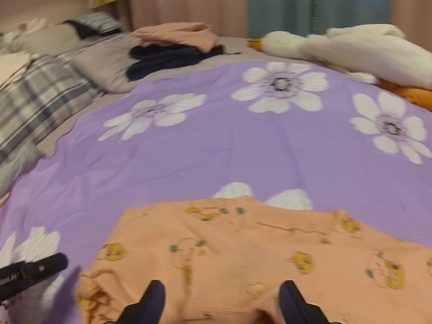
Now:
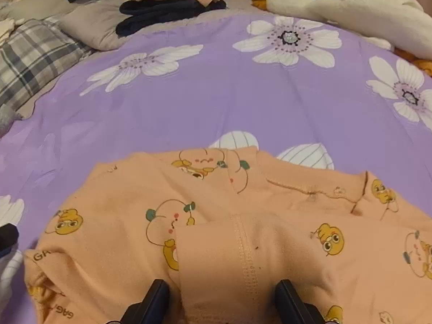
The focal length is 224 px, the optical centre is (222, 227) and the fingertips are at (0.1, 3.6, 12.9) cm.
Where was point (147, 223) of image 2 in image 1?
[170, 254]
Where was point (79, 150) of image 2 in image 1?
[106, 194]
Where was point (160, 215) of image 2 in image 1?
[180, 249]
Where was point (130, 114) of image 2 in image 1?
[147, 164]
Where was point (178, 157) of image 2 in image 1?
[190, 205]
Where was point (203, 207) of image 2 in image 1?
[211, 243]
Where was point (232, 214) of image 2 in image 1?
[231, 248]
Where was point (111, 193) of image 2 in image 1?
[143, 232]
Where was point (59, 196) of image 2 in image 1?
[94, 232]
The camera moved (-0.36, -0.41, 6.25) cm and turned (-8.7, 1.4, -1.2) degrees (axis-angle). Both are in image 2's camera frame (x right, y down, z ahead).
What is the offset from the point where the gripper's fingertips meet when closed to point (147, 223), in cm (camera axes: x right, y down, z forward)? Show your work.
Same point in image 1: (170, 254)
Lens distortion: too large to triangulate
Estimated depth ≈ 13.5 cm
Right of the camera ≈ -4.7 cm
Down from the camera ≈ -0.3 cm
From the fingertips = (right, down, depth) − fingertips = (-4.7, -0.3, 13.5) − (0.1, 3.6, 12.9) = (-4.8, -3.9, 0.6) cm
Between the fingers? no
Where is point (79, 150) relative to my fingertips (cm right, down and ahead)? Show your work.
Same point in image 1: (106, 194)
Lens distortion: too large to triangulate
Estimated depth ≈ 21.3 cm
Right of the camera ≈ -16.9 cm
Down from the camera ≈ -9.1 cm
From the fingertips = (right, down, depth) − fingertips = (-16.9, -9.1, 21.3) − (0.1, 3.6, 12.9) = (-17.0, -12.7, 8.4) cm
Between the fingers? no
